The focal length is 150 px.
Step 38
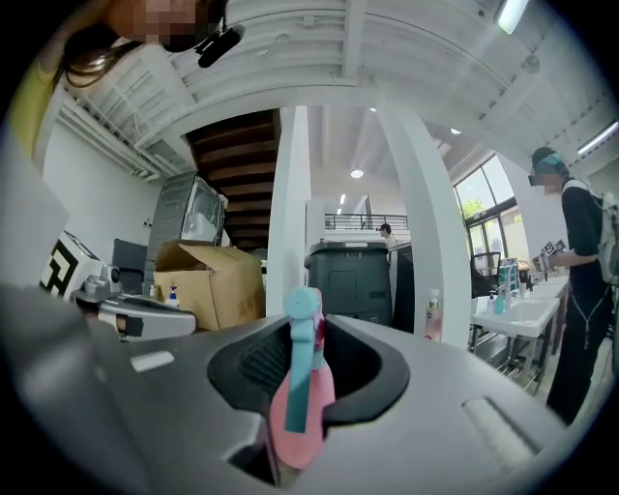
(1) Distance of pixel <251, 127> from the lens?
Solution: 1.31 meters
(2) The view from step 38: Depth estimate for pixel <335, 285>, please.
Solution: 0.83 meters
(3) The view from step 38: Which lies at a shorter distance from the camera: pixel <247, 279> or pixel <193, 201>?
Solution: Pixel <247, 279>
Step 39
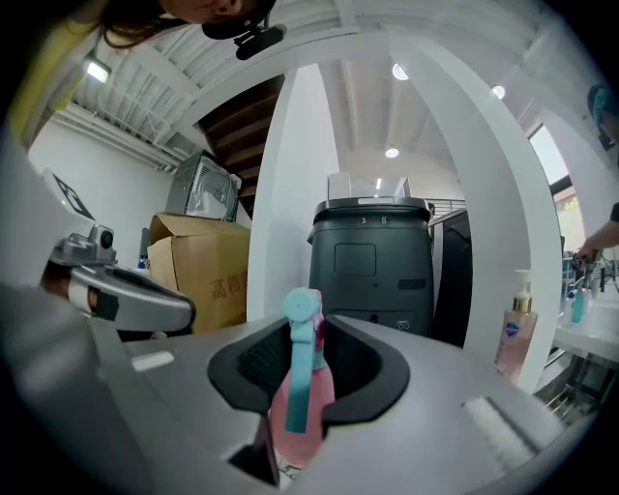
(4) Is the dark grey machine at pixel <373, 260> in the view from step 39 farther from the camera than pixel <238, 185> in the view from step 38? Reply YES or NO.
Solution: NO
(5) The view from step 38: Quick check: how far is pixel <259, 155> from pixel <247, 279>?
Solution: 1.53 meters
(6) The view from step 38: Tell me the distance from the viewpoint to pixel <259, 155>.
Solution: 1.59 meters
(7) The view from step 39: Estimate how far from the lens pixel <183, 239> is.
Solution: 0.44 meters
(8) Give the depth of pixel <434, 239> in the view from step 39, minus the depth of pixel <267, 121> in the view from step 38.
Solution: -0.57 meters
